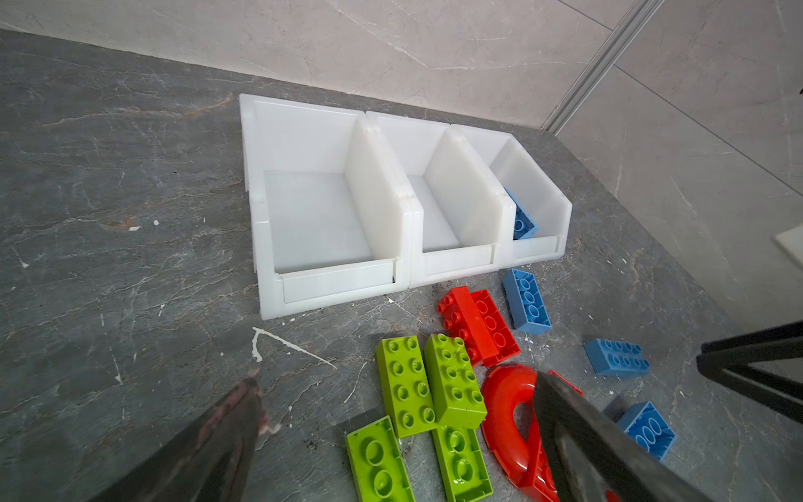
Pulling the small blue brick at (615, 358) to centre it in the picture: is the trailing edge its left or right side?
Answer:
right
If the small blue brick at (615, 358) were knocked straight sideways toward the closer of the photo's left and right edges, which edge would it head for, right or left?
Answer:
right
